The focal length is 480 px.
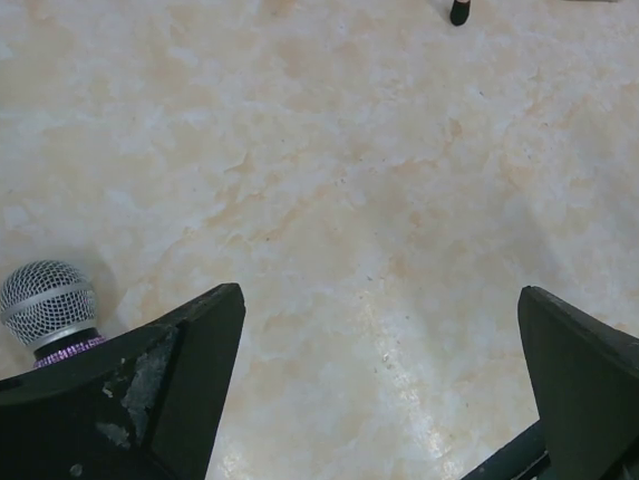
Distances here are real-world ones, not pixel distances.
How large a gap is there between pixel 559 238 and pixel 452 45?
9.15 inches

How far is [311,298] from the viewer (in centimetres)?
38.8

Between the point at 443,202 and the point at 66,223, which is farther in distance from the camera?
the point at 443,202

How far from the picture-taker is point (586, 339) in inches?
3.69

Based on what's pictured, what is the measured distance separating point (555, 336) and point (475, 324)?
32.0 centimetres

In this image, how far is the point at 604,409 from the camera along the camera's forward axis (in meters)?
0.09

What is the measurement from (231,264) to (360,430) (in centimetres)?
16.2

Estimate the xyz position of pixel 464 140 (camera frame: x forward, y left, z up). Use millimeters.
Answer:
(468, -145, 100)

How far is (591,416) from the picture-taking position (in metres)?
0.09

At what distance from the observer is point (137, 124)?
0.39 m

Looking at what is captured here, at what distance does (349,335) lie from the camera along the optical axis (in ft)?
1.27

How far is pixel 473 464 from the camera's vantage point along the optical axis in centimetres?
38.2

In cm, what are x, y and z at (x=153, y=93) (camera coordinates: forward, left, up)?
(40.4, 13.2, 11.8)

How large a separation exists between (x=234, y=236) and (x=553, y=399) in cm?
30.4

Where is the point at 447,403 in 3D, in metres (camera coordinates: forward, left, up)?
(0.391, -0.107, -0.136)

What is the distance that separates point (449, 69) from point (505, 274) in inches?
8.63

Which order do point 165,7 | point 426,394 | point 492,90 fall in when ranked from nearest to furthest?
1. point 426,394
2. point 165,7
3. point 492,90

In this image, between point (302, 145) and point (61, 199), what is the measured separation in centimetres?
18.6

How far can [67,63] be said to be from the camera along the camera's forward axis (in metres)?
0.39

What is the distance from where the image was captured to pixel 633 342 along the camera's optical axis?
0.09 m

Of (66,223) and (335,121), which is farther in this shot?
(335,121)

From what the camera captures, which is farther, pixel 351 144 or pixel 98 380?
pixel 351 144

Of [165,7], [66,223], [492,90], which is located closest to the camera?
[66,223]
